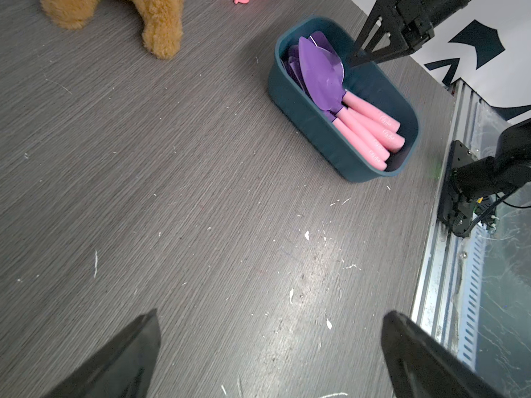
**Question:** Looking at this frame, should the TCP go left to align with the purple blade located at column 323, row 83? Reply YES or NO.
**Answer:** NO

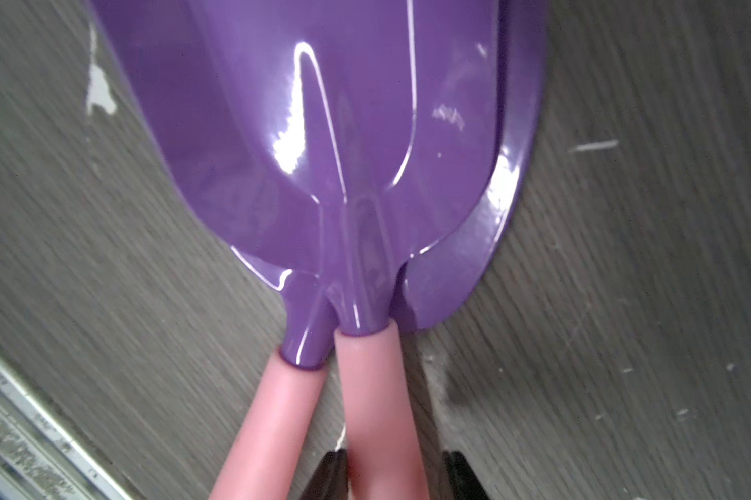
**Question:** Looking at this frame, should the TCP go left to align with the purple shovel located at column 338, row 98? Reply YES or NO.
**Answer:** YES

